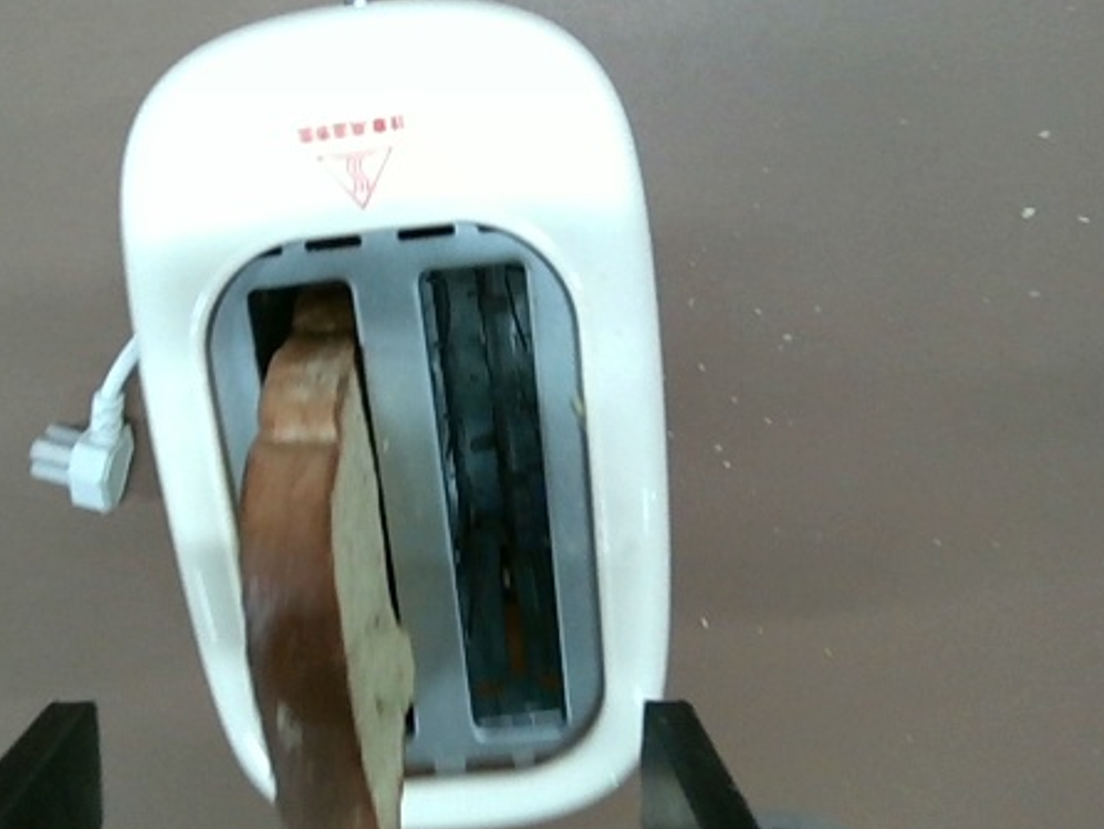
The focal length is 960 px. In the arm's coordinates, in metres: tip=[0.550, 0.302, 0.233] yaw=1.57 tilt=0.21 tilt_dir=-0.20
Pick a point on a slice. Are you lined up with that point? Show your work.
Slice: at (330, 647)
Where the gripper would land: (406, 515)
Gap right in the image ≈ -0.009 m
Gap up in the image ≈ 0.007 m (measured in the arm's xy plane; from this camera angle, the point appears below the landing spot)
Image right, in the arm's axes = (cos(yaw), sin(yaw)) = (cos(1.57), sin(1.57)) = (0.001, 1.000)
Image up, in the arm's axes = (-sin(yaw), cos(yaw)) = (-1.000, 0.001)
Move = gap right * image right + gap up * image up = -0.009 * (0.001, 1.000) + 0.007 * (-1.000, 0.001) = (-0.007, -0.009) m
Target = tip + move = (0.550, 0.302) + (-0.007, -0.009) = (0.543, 0.293) m
Length of the move = sqrt((-0.007)^2 + (-0.009)^2) = 0.011 m
Lined up (within 0.02 m)? 0.011 < 0.02, so yes
